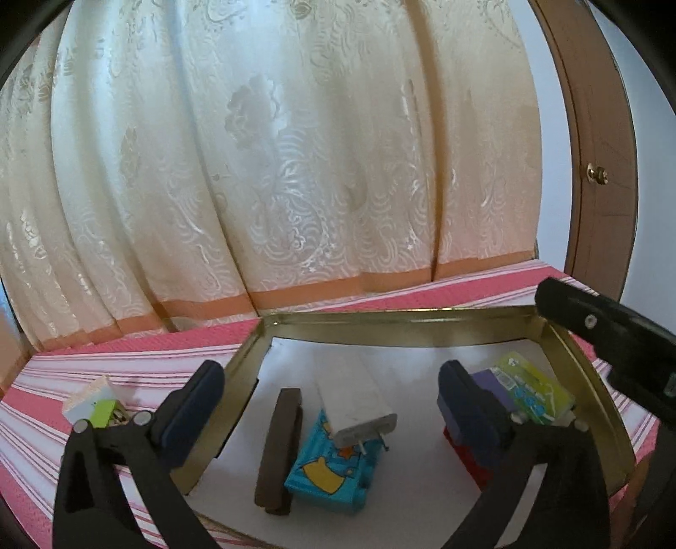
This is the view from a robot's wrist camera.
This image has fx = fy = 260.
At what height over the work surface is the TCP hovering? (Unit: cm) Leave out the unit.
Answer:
8.6
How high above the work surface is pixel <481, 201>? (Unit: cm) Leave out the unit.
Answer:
12.4
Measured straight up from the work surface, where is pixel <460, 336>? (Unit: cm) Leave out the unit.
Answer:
1.7
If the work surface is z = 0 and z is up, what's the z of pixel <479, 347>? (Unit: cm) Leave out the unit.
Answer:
0.0
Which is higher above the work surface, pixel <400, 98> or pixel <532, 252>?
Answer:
pixel <400, 98>
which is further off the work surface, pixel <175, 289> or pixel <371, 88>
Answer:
pixel <371, 88>
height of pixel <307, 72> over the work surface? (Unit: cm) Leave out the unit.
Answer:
30.6
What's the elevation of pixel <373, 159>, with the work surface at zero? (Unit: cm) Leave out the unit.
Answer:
18.8
